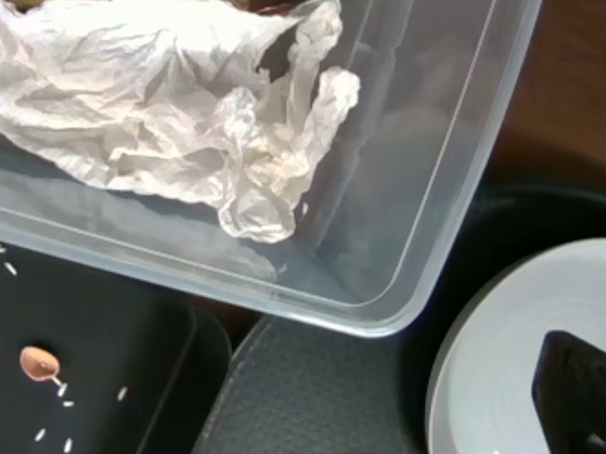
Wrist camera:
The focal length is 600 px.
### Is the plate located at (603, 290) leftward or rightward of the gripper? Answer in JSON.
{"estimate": "right"}

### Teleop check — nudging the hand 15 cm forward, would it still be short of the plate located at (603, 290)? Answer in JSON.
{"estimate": true}

